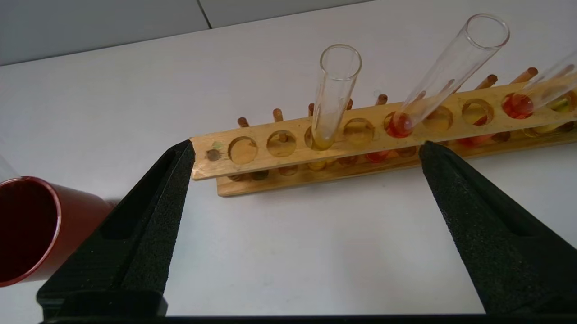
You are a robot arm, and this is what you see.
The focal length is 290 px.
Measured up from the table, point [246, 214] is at 0.0 cm.
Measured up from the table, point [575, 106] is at 8.5 cm.
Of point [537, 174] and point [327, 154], point [537, 174] is lower.
